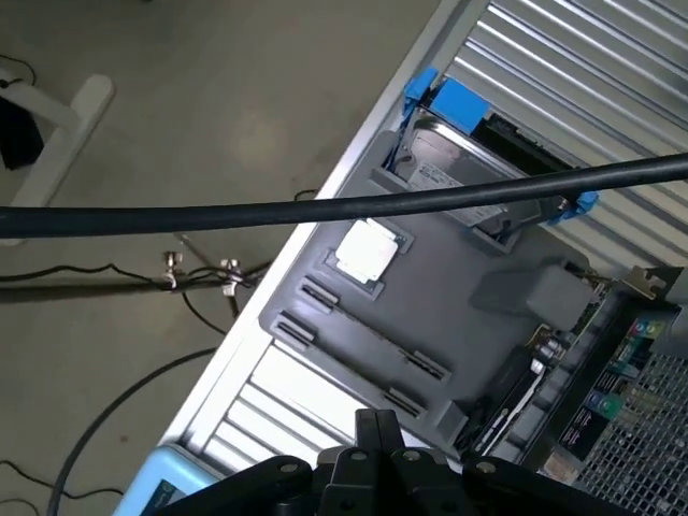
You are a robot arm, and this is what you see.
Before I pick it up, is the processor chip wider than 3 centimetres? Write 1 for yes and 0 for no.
1

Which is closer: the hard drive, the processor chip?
The hard drive.

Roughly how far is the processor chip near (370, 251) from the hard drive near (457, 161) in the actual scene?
12.8 centimetres.

